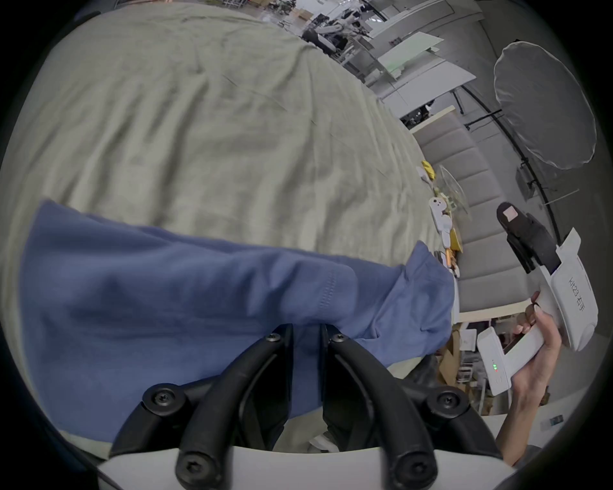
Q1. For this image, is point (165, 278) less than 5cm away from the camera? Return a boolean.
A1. false

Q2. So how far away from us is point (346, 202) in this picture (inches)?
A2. It's 8.4in away.

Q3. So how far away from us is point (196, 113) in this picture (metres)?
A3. 0.116m, roughly.

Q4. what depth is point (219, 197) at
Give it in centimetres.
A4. It's about 11.7cm away.

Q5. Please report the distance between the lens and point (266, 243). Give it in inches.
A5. Depth: 5.2in.

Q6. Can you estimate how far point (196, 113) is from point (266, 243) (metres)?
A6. It comes to 0.136m.

